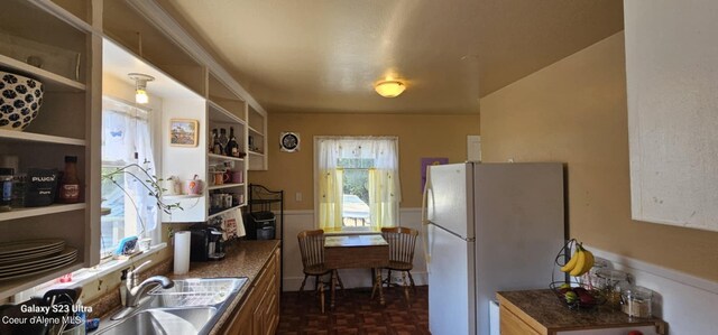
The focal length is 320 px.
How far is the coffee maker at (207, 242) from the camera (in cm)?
232.0
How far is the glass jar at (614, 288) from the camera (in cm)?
171.4
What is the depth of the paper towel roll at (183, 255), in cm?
206.1
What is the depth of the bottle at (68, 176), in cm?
98.9
